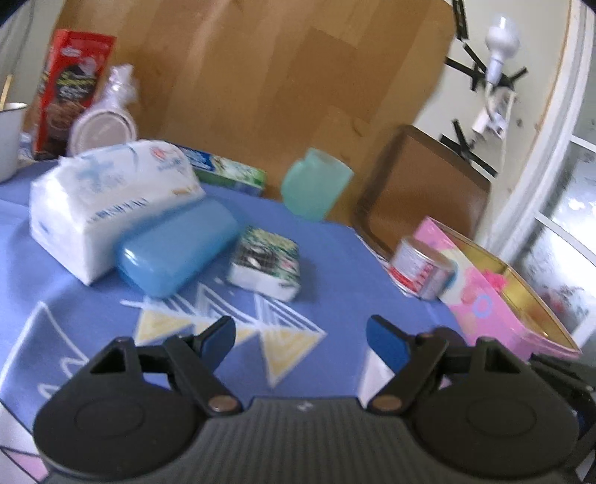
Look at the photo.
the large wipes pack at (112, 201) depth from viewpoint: 16 centimetres
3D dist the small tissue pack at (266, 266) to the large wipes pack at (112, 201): 13 centimetres
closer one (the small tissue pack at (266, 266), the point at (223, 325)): the point at (223, 325)
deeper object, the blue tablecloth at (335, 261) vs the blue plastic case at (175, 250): the blue tablecloth
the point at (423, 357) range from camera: 8 centimetres
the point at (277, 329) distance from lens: 20 centimetres
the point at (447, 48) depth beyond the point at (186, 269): 22 centimetres
